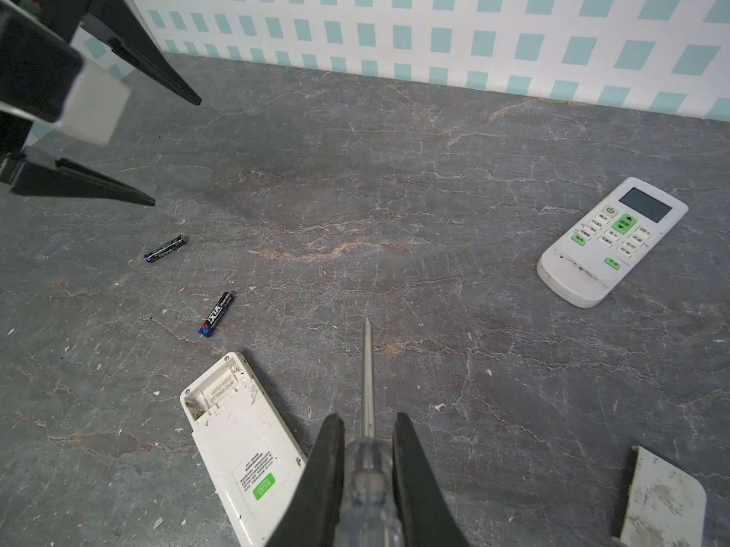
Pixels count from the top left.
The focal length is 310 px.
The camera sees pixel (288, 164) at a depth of 15.7 inches.
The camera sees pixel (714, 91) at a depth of 13.9 inches.
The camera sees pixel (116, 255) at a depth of 14.2 inches.
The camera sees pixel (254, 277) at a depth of 12.5 inches.
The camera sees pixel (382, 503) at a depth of 2.6 inches.
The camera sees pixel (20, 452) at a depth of 10.3 inches.
